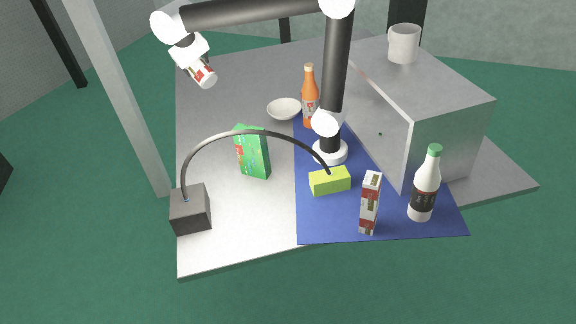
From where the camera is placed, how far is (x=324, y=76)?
3.077 feet

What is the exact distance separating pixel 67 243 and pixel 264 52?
5.058 feet

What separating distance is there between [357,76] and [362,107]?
11.8 centimetres

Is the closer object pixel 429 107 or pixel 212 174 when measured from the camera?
pixel 429 107

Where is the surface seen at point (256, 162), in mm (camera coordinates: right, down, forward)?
(-93, 3, 1059)

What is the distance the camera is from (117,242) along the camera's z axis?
2002 millimetres

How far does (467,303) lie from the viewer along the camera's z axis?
5.209 ft

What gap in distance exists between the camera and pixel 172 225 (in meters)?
0.92

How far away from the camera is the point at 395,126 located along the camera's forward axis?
3.974 feet

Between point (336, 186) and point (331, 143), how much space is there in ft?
0.47

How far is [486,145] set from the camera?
112.9cm

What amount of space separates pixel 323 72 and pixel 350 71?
321 mm

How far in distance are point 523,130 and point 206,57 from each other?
227.6 cm

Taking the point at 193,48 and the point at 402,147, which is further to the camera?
the point at 402,147

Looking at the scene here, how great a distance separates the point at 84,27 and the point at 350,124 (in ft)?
3.95

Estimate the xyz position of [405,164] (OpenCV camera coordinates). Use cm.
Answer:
(30.4, 0.6, 92.2)

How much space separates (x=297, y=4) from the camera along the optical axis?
0.81 meters

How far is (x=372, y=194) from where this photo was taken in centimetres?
81.0

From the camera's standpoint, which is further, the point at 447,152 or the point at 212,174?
the point at 212,174

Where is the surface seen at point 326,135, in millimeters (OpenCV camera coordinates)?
(112, -76, 1045)

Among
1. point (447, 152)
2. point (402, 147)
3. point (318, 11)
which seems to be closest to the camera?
point (318, 11)

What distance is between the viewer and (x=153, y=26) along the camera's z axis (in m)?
0.89

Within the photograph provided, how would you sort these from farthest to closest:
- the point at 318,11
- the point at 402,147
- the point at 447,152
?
the point at 402,147
the point at 447,152
the point at 318,11
